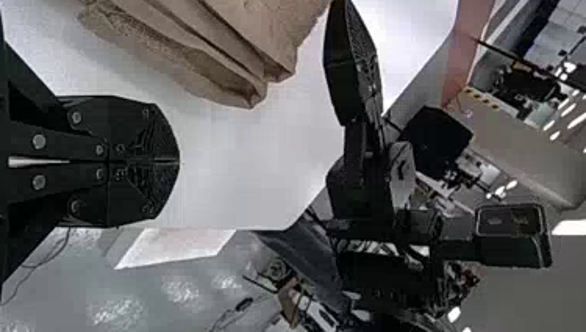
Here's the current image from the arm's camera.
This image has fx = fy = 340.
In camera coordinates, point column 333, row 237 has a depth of 1.1 feet.
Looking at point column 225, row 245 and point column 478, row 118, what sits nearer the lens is point column 225, row 245.
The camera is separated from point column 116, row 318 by 6.7 feet.
